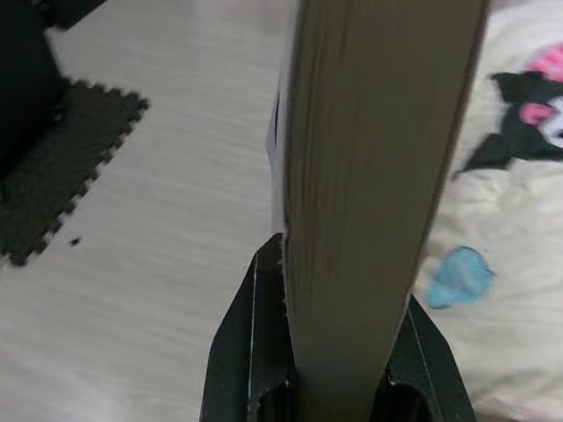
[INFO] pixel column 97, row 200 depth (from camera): 977 mm
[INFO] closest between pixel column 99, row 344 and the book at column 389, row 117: the book at column 389, row 117
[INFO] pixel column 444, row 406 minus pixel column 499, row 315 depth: -381 mm
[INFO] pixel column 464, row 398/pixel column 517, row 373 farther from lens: pixel column 517, row 373
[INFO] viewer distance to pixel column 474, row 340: 449 mm
